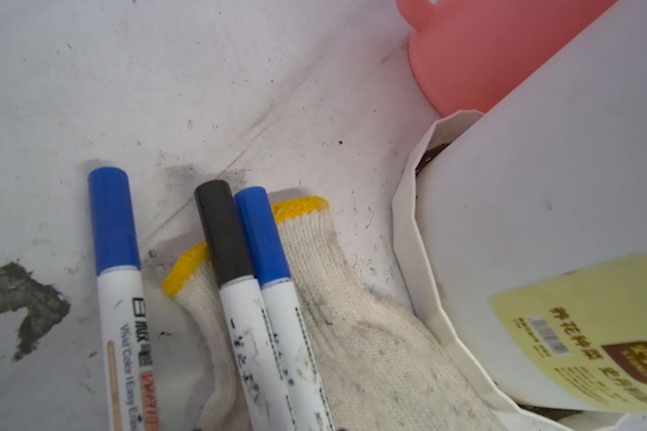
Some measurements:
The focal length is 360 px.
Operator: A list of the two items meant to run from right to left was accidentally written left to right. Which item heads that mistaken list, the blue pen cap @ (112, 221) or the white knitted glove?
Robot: the blue pen cap
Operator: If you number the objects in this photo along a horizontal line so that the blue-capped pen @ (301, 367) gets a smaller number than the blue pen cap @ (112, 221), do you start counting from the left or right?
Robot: right
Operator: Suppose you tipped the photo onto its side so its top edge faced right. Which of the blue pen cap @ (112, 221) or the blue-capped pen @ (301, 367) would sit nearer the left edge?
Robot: the blue-capped pen
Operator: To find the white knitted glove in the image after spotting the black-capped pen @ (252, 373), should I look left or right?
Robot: right
